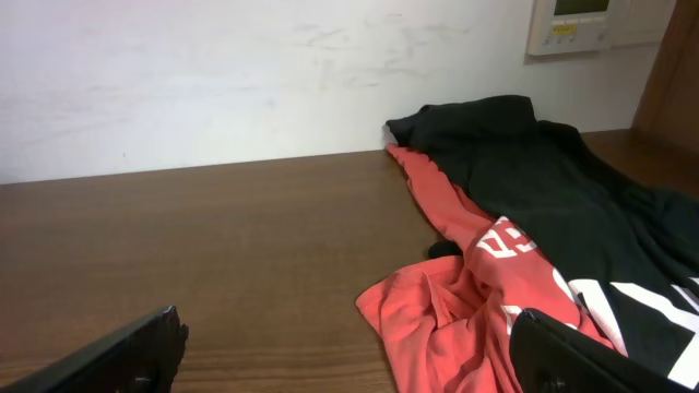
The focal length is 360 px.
Q1. From the wrist camera, does the black T-shirt at (x=546, y=174) show up left or right of the gripper?
A1. right

Q2. Along the approach vector, what's the offset from the TCP to the black T-shirt at (x=546, y=174)? Give it in cm. Roughly is fine. Say it as you would aloud.
A2. thirty-six centimetres

